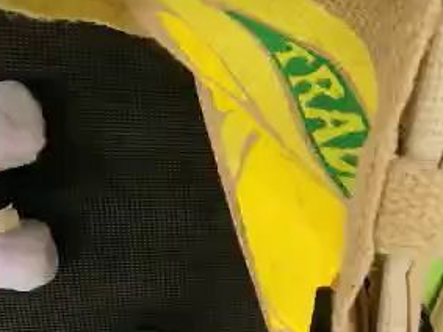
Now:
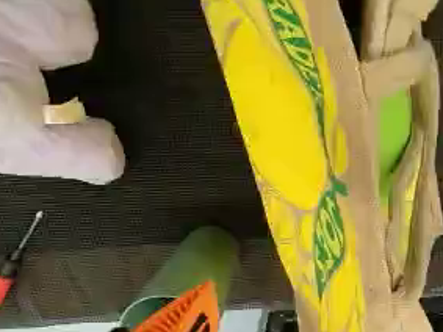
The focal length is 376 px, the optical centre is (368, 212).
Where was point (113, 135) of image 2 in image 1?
[48, 240]
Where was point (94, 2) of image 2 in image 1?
[44, 105]
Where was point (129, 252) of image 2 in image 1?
out of view
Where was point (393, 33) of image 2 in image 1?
moved
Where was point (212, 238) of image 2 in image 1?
out of view
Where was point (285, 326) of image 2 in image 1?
out of view
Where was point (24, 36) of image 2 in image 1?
out of view
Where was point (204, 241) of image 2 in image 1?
out of view
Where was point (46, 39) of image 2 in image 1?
out of view
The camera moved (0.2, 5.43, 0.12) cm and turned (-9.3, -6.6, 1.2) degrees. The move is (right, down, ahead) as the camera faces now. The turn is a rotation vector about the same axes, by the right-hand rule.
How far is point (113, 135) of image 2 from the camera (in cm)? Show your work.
Same point in image 1: (48, 240)
Lens distortion: small
With the camera's turn undone = (48, 240) rotated by (9.3, 6.6, -1.2) degrees = (116, 185)
Parallax in y = 185 - 135 = 50 px
Pixels from centre = 185 - 212 = -27 px
Depth = (focal length * move down - pixels from centre * move ahead) / parallax = (376 * 5.43 - (-27) * 0.12) / 50 = (2041.68 - (-3.24)) / 50 = 2044.92 / 50 = 40.9 cm
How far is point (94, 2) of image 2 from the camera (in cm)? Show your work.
Same point in image 1: (44, 105)
Lens distortion: small
With the camera's turn undone = (44, 105) rotated by (9.3, 6.6, -1.2) degrees = (95, 55)
Parallax in y = 55 - 2 = 53 px
Pixels from centre = 55 - 212 = -157 px
Depth = (focal length * move down - pixels from centre * move ahead) / parallax = (376 * 5.43 - (-157) * 0.12) / 53 = (2041.68 - (-18.84)) / 53 = 2060.52 / 53 = 38.9 cm
